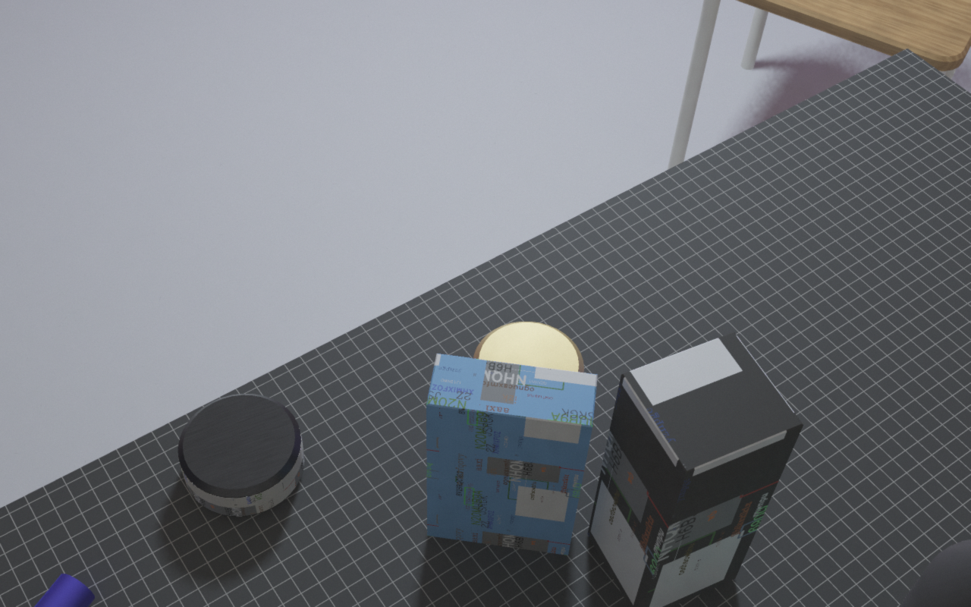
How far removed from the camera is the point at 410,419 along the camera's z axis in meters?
0.88

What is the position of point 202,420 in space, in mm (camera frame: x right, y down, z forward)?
(-199, 82, 827)

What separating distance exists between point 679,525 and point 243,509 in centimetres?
30.6

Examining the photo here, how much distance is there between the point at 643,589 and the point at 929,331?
36.0 cm

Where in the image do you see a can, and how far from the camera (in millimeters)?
[241,454], 810 millimeters

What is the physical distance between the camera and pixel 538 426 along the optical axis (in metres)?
0.69

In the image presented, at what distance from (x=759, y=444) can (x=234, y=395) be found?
0.38 m

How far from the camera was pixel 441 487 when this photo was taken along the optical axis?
0.76m

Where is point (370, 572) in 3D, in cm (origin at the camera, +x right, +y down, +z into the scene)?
(-7.8, 18.2, 79.6)

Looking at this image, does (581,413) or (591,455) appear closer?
(581,413)

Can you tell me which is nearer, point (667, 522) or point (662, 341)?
point (667, 522)

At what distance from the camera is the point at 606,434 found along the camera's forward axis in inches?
34.35

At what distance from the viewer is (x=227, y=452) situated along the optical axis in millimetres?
811

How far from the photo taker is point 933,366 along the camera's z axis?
3.029 ft

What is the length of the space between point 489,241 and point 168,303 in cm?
58.1

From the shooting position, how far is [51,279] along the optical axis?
2.07m

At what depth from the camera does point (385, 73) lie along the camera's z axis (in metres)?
2.44

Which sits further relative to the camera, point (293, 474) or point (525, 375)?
point (293, 474)
